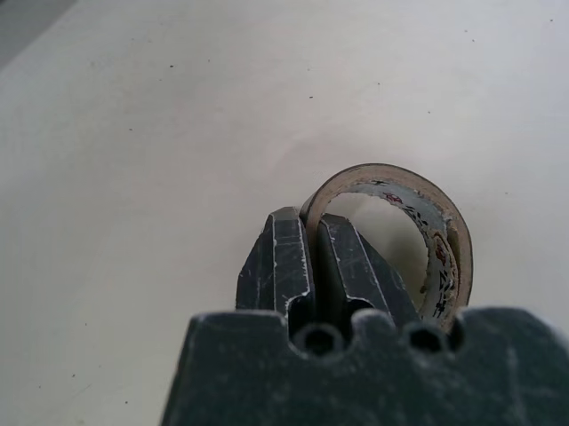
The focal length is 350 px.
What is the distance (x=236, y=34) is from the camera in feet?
0.44

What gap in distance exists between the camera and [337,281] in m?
0.07

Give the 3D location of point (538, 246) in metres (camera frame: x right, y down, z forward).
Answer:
(0.081, 0.011, 0.113)

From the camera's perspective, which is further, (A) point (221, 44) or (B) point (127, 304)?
(A) point (221, 44)

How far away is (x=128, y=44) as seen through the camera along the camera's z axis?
13.0 centimetres

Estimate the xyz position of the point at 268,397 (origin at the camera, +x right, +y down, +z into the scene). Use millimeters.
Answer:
(-2, 25, 47)

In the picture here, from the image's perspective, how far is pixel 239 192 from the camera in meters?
0.12

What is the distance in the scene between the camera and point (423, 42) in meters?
0.14

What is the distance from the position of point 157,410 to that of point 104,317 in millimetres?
31

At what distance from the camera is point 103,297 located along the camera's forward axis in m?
0.11

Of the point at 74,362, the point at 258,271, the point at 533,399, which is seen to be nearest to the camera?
the point at 533,399

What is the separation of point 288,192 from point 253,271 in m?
0.04

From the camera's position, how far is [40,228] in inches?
4.38

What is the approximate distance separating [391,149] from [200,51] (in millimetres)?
78

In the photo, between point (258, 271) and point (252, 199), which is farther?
point (252, 199)

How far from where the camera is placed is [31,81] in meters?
0.12

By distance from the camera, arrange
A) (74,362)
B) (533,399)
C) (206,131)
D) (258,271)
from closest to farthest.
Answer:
(533,399), (258,271), (74,362), (206,131)

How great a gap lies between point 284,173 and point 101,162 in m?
0.06

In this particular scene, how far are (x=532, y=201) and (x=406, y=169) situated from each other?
4.4 centimetres

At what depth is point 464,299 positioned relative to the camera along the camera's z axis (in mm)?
99

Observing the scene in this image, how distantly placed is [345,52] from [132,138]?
84 mm

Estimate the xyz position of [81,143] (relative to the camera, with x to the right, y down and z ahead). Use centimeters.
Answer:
(-6.9, -2.3, 11.9)

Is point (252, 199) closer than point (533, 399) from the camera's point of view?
No
